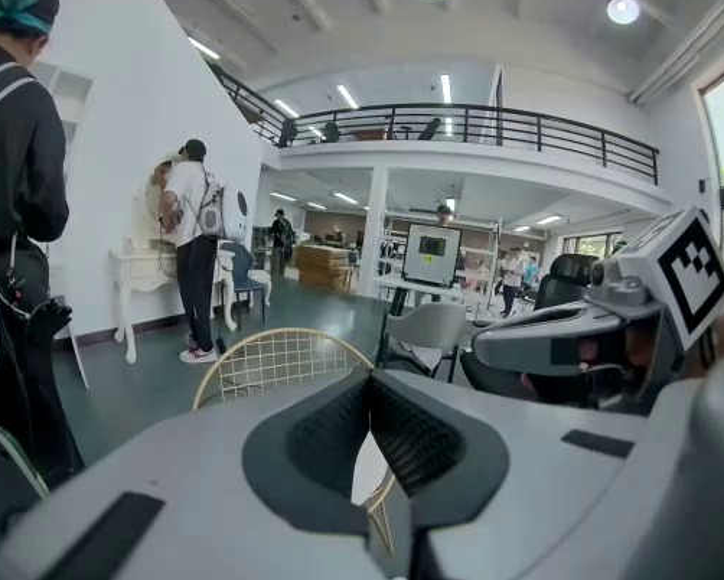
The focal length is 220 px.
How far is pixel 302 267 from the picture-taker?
14.149 ft

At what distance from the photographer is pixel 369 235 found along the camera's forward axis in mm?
3547

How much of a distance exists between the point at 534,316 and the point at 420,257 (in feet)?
5.162

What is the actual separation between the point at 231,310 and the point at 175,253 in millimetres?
1030

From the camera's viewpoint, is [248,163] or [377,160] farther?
[377,160]

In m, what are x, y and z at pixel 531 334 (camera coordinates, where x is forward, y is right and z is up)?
(0.126, 0.114, -0.033)

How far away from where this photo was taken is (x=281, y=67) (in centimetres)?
348.5

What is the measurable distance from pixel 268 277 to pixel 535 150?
4.271 m

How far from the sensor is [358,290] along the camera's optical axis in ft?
12.563

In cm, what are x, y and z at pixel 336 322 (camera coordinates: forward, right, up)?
(265.4, -30.5, -39.8)

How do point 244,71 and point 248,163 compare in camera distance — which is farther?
point 244,71

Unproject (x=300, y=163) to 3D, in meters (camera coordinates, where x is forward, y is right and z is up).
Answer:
(3.910, -1.274, 2.551)

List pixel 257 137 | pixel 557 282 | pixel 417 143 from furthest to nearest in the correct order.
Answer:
pixel 417 143
pixel 257 137
pixel 557 282

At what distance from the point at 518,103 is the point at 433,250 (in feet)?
11.537

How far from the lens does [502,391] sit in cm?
92.9

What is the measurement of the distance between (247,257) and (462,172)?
131.32 inches

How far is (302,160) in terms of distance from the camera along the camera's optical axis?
388.8 centimetres

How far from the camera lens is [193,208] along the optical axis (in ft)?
3.901

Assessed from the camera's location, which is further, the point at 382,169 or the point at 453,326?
the point at 382,169

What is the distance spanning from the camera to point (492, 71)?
2716mm

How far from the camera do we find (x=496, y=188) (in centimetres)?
326.4

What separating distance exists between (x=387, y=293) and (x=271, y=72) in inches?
244.43

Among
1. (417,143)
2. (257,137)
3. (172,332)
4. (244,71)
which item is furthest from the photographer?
(244,71)
